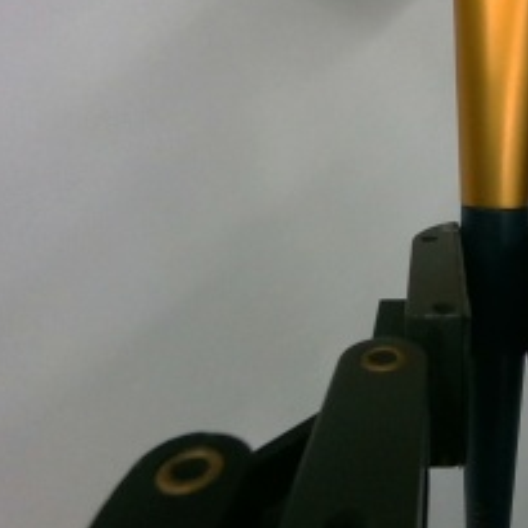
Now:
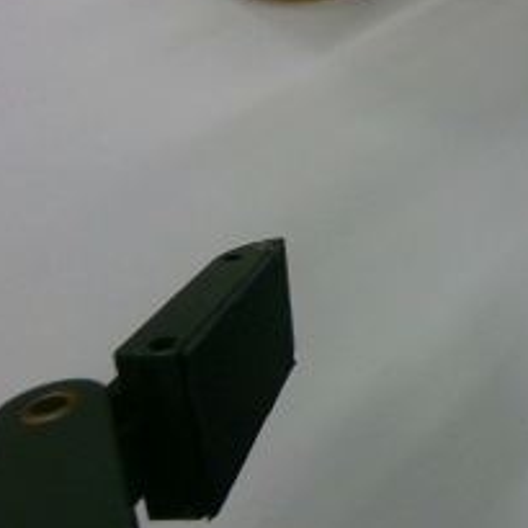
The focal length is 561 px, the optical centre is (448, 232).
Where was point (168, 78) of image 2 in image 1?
[120, 9]
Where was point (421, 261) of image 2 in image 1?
hidden
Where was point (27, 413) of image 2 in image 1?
on the gripper
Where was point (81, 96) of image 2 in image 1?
[1, 45]
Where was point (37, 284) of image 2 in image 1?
[60, 341]
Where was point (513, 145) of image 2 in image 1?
out of view
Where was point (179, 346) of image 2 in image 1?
on the gripper
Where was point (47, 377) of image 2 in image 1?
[124, 457]
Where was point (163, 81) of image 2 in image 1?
[114, 13]
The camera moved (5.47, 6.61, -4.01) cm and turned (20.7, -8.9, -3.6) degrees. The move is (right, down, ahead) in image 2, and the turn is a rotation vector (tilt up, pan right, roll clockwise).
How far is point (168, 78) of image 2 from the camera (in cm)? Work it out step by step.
Same point in image 1: (120, 9)
Lens distortion: small
Corrected for the turn = (120, 9) rotated by (-20.7, 8.9, 3.6) degrees = (253, 215)
Shift in y = 215 − 78 = 137 px
Pixels from centre = 215 − 232 = -17 px
Depth = (focal length × move down − pixels from centre × move ahead) / shift = (561 × 6.61 − (-17) × (-4.01)) / 137 = (3708.21 − 68.17) / 137 = 3640.04 / 137 = 26.6 cm
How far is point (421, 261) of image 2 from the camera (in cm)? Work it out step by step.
Same point in image 1: hidden, so can't triangulate
Depth by eye ≈ 20.5 cm
